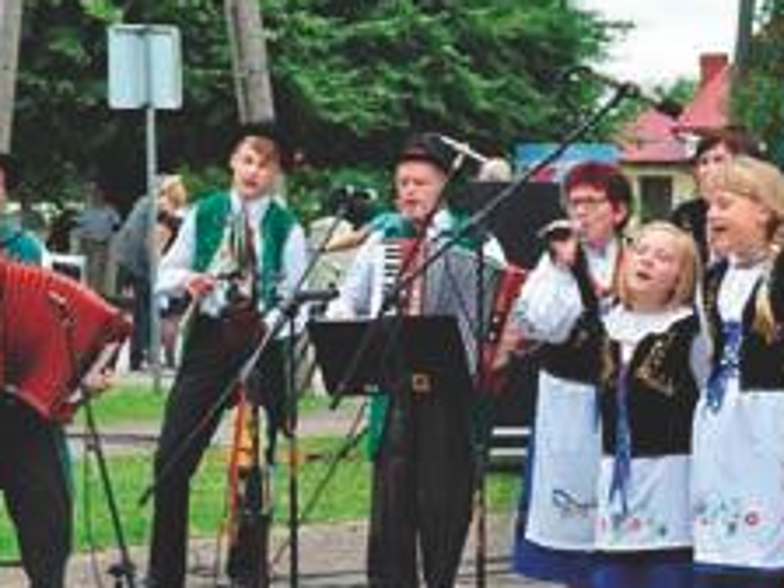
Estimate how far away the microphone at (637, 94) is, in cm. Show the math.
Opposite edges: (578, 71), (682, 111)
Actual size across the line of sight ≈ 31.7 cm
Size in pixels = √((682 - 578)² + (111 - 71)²) = 111 px
Focal length ≈ 2130 px
Distance from the camera = focal length · actual size / size in pixels = 2130 · 31.7 / 111 = 608.3 cm
